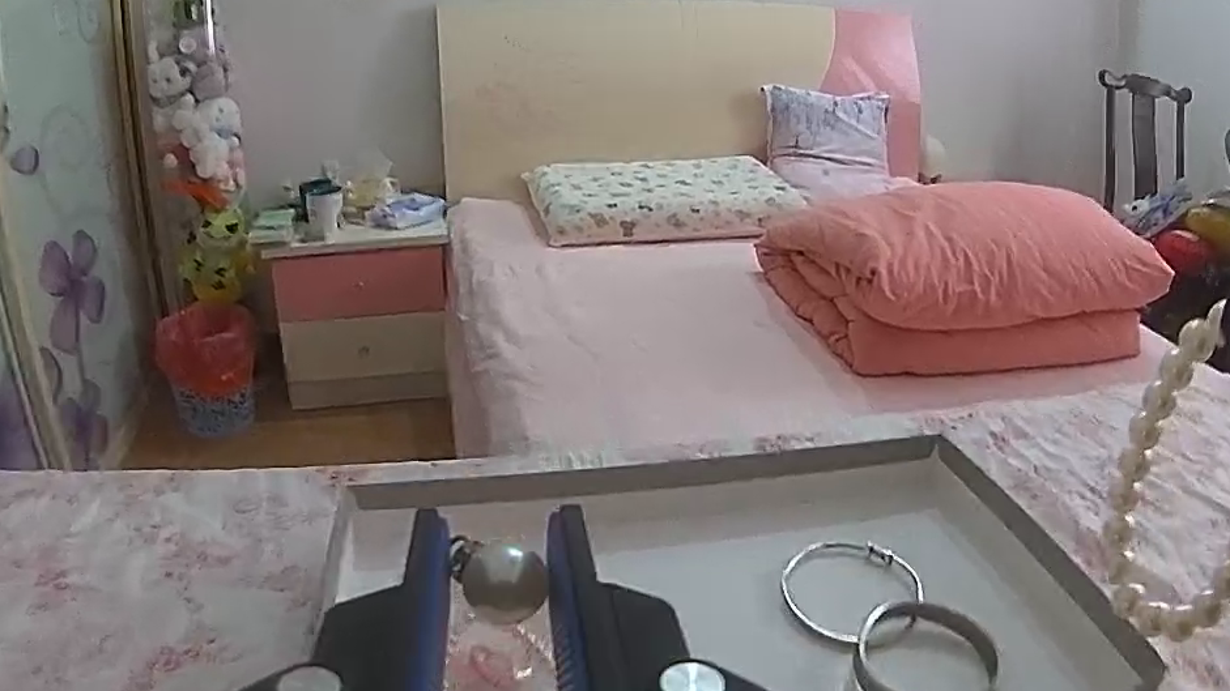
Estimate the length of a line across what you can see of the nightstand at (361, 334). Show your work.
Physical size ≈ 46.0 cm
Edges: (352, 226), (368, 402)
Size in the image = √((368 − 352)² + (402 − 226)²) = 177 px
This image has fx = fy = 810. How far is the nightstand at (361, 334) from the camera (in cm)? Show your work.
Distance from the camera = focal length × physical size / size in the image = 810 × 46.0 / 177 = 210.5 cm
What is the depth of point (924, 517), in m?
0.374
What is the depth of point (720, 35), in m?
2.094
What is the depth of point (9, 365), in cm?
136.5
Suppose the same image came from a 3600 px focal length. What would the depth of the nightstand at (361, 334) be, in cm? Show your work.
Distance from the camera = focal length × physical size / size in the image = 3600 × 46.0 / 177 = 935.6 cm
